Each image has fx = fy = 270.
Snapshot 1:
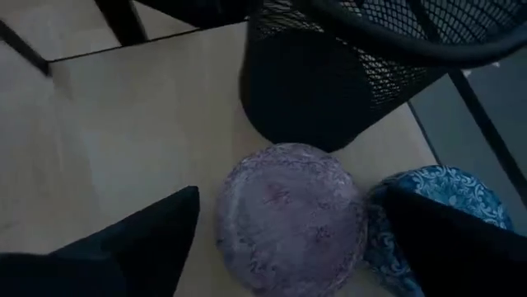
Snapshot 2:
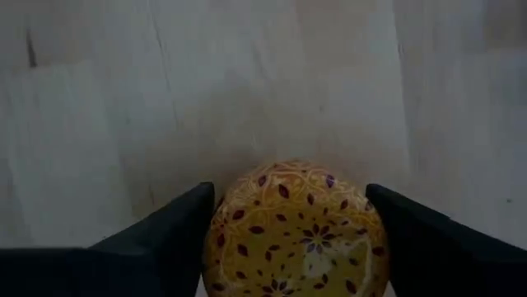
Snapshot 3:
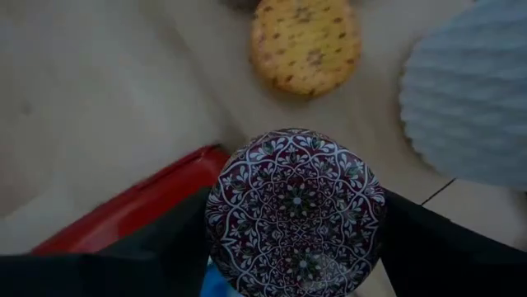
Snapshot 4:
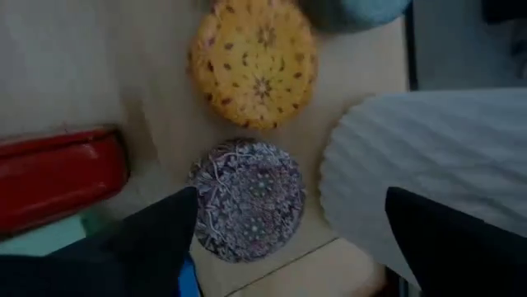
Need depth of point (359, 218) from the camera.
15.8 centimeters.

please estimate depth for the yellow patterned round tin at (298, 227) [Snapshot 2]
7.7 centimeters.

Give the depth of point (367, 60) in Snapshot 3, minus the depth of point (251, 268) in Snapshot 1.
10.2 centimeters.

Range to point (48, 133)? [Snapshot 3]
20.1 centimeters.

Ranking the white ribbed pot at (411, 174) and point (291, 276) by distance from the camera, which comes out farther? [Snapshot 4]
Point (291, 276).

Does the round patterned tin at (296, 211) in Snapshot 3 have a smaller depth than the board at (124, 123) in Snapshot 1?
Yes.

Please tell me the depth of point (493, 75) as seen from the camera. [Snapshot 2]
12.1 centimeters.

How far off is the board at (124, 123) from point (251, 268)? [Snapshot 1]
10.3 centimeters.

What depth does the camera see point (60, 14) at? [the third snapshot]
20.3 centimeters.

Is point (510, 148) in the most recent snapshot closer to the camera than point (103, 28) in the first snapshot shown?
Yes.

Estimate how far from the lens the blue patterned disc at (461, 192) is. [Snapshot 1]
11.3 centimeters.

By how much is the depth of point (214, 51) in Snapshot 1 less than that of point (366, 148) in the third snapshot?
3.1 centimeters.

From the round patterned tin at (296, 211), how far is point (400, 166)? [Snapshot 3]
14.0 centimeters.

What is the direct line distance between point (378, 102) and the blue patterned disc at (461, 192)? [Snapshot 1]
5.7 centimeters.

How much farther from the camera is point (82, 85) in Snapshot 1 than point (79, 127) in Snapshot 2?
3.5 centimeters.

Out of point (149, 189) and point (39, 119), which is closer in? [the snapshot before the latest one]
Point (149, 189).

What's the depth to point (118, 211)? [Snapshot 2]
11.4 centimeters.

